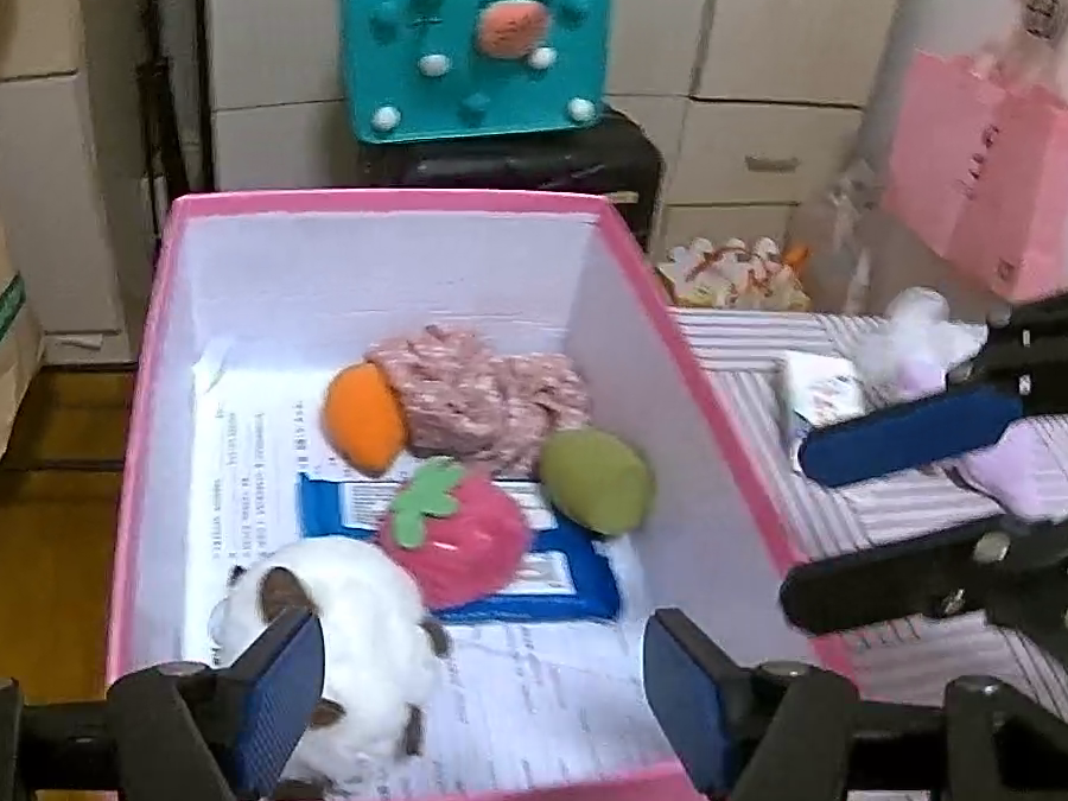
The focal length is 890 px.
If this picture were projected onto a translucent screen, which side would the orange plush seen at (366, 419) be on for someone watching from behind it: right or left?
right

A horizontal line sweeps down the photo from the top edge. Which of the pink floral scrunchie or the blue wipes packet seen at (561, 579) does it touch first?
the pink floral scrunchie

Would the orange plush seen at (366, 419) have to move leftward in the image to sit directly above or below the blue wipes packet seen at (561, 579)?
no

